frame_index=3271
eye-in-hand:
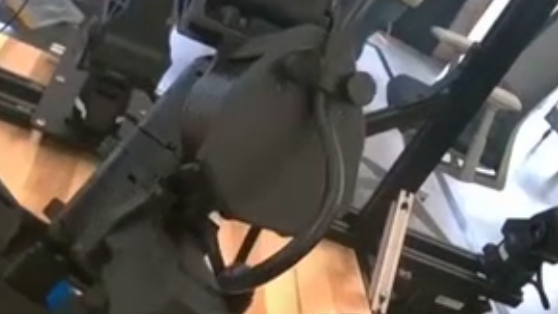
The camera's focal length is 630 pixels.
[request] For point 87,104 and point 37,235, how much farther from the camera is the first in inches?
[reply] 16.8
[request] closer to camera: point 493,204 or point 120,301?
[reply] point 120,301
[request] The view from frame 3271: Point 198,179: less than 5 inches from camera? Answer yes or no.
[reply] No
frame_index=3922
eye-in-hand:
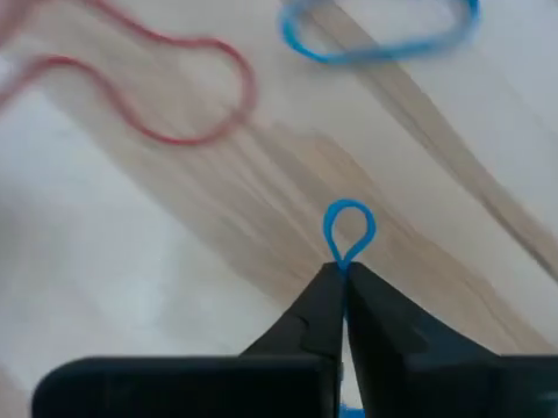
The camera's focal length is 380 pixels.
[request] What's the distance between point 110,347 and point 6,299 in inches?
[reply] 1.7
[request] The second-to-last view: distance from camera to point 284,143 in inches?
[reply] 9.2
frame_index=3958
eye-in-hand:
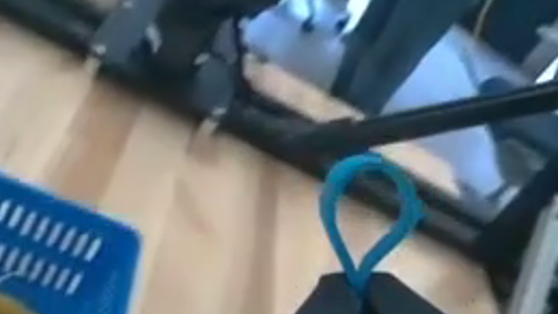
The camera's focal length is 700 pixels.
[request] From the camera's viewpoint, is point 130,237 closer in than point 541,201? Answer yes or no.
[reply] Yes
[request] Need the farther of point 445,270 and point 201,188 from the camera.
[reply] point 445,270
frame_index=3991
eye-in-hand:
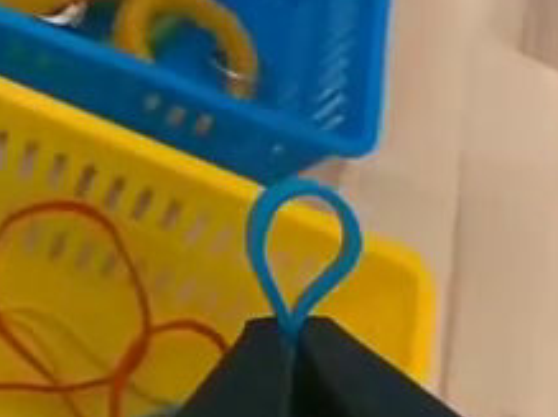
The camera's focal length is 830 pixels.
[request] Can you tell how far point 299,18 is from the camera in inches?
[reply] 11.3
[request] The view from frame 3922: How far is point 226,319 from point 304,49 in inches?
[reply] 4.3
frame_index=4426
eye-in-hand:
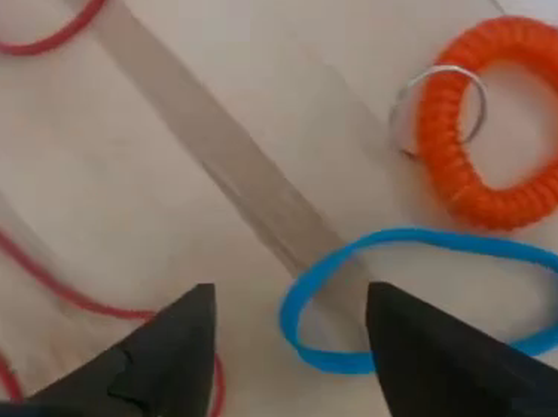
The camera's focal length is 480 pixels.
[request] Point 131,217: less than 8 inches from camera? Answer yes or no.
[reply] Yes
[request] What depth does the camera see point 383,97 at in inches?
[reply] 5.1
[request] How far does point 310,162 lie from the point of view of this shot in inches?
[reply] 5.0
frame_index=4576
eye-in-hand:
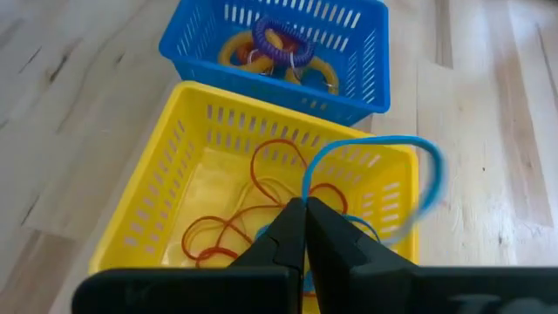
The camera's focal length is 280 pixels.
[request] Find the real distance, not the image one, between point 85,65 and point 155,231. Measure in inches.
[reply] 6.0
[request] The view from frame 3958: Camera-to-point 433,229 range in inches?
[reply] 26.6
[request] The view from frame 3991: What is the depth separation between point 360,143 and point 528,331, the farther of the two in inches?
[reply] 2.8
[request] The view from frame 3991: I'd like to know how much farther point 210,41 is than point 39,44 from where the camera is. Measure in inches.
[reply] 3.4
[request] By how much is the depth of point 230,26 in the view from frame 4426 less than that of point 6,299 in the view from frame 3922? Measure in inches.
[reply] 1.0
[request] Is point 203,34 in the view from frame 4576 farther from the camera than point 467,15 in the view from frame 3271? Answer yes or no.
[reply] No
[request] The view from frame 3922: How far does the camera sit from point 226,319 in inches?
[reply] 5.9
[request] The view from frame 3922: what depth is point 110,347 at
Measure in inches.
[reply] 5.9
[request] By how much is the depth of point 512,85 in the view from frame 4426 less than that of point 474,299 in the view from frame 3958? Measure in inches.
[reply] 19.6
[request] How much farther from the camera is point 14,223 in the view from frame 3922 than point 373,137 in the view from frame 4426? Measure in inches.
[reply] 0.9
